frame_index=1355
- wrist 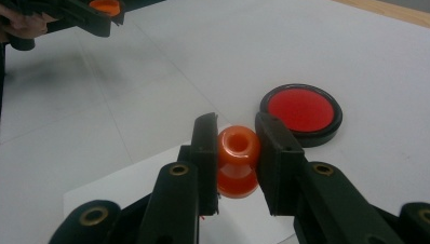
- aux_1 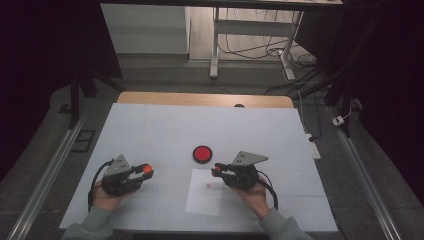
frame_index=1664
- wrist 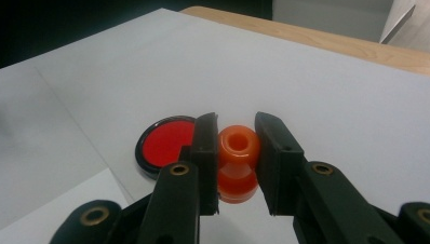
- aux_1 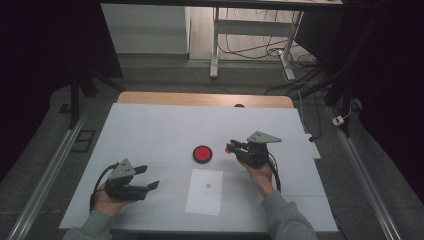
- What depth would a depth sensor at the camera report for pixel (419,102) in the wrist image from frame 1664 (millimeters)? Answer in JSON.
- {"estimate_mm": 224}
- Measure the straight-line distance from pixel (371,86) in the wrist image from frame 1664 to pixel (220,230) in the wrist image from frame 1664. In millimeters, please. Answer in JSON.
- {"estimate_mm": 220}
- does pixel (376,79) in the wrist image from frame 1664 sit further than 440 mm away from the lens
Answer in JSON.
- {"estimate": false}
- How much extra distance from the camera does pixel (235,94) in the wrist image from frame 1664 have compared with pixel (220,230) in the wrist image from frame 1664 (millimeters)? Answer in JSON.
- {"estimate_mm": 110}
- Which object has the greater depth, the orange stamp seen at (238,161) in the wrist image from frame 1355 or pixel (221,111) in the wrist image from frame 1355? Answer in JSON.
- {"estimate": "pixel (221,111) in the wrist image from frame 1355"}
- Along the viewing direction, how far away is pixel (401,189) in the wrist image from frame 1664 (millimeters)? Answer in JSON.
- {"estimate_mm": 164}
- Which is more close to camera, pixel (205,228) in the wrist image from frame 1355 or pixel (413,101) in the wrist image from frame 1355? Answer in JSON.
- {"estimate": "pixel (205,228) in the wrist image from frame 1355"}
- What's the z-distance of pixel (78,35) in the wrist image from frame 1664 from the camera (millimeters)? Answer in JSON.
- {"estimate_mm": 503}
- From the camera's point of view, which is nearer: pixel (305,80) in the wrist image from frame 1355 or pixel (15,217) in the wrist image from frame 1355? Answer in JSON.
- {"estimate": "pixel (15,217) in the wrist image from frame 1355"}
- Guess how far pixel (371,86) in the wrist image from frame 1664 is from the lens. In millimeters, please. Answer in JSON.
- {"estimate_mm": 251}
